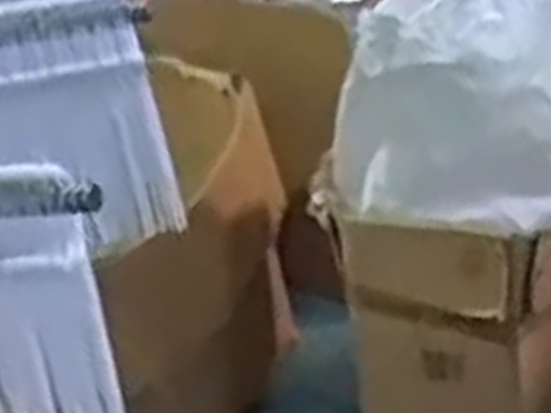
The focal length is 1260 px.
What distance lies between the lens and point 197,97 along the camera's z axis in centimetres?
216.6

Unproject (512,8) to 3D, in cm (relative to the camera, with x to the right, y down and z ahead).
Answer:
(29.5, -24.9, 155.2)

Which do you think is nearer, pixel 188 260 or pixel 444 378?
pixel 444 378

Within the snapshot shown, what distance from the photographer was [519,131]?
1618 millimetres

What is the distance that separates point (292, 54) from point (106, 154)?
1.717 meters

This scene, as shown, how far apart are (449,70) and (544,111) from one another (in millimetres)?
183

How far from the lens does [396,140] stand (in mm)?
1622

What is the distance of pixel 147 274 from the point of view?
1.893 meters

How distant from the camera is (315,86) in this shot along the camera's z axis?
2.102m

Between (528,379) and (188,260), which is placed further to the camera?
(188,260)

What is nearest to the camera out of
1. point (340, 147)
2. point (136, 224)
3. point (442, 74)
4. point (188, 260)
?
point (136, 224)

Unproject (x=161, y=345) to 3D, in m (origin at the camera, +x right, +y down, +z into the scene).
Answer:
(-0.164, 0.207, 1.915)

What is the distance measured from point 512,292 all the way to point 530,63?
0.988 ft

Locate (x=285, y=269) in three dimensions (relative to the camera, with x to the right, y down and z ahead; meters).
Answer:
(0.020, 0.114, 2.308)

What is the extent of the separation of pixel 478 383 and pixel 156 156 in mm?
1372

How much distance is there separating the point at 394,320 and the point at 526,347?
0.611ft

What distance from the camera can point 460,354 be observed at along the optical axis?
1.688 m

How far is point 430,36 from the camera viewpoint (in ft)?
4.914

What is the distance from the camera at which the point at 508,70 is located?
1.571m

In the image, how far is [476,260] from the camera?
1626 millimetres

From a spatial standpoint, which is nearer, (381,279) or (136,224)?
(136,224)

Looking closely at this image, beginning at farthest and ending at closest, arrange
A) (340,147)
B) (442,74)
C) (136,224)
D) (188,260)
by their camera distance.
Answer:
1. (188,260)
2. (340,147)
3. (442,74)
4. (136,224)

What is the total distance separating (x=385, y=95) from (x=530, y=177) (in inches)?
9.58
